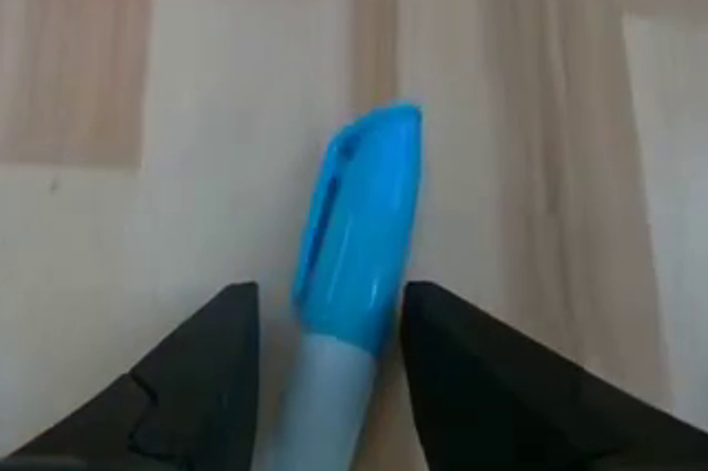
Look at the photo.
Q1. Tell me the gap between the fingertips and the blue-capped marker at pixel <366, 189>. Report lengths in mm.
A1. 23

